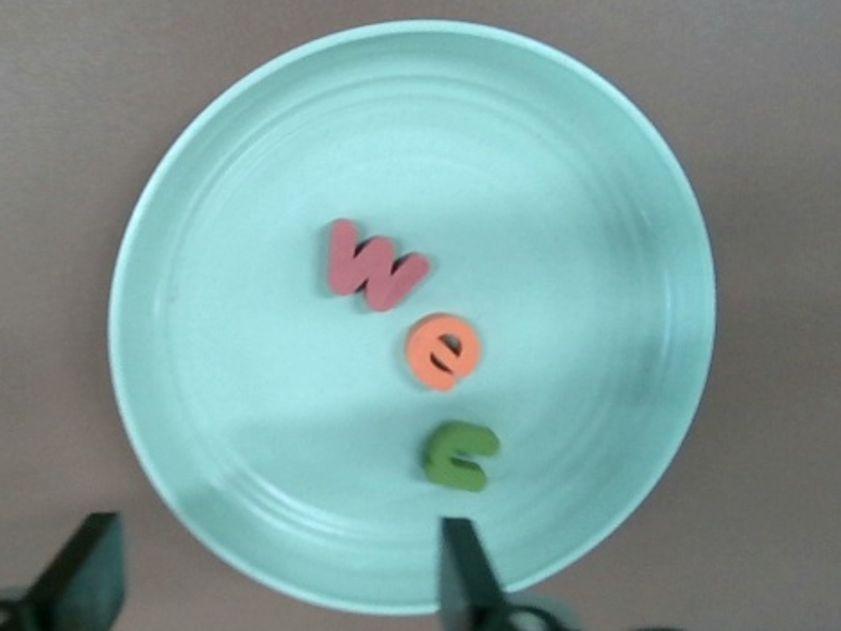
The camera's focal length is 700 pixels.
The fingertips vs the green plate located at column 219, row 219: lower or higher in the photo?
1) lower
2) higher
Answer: 1)
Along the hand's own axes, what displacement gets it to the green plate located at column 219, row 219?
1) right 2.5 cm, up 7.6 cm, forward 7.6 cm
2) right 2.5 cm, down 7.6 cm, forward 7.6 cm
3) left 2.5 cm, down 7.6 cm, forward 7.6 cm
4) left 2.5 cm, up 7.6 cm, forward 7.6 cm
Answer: 4)
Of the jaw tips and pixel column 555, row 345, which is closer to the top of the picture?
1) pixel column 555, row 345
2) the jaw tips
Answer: 1)
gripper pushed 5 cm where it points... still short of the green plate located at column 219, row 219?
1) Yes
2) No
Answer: 1)
